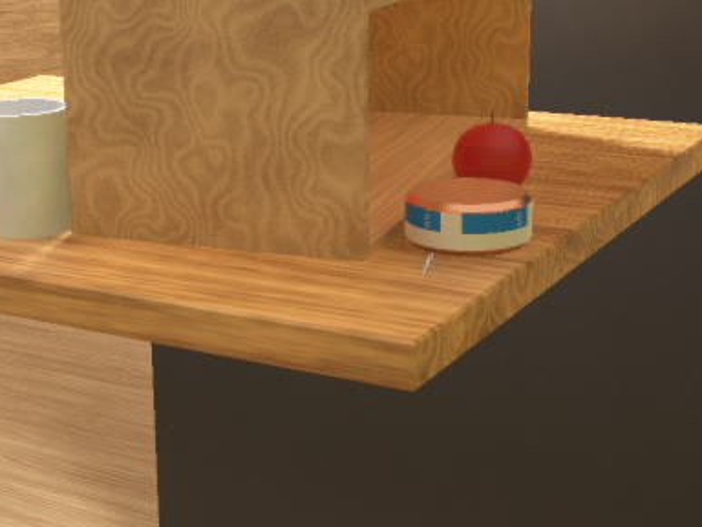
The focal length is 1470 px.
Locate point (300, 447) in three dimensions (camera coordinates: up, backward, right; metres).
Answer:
(-0.245, -1.977, -0.067)

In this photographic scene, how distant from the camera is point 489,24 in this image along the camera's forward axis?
1376mm

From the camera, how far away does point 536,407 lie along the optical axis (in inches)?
70.94

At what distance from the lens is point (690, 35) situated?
160.6cm

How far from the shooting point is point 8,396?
2796 millimetres

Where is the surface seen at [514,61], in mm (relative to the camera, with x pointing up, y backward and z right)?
(186, -1378, 150)

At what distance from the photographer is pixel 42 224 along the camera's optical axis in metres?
1.032

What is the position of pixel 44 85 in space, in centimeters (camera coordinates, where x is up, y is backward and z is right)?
(20.6, -166.9, -35.2)

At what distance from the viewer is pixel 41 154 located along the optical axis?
3.342 feet

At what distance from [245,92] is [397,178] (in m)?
0.228

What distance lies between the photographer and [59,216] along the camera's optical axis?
104.0cm

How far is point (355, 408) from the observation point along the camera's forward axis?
1.921 metres

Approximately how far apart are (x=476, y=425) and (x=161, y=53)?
973mm

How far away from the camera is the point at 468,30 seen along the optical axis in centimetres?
138.3
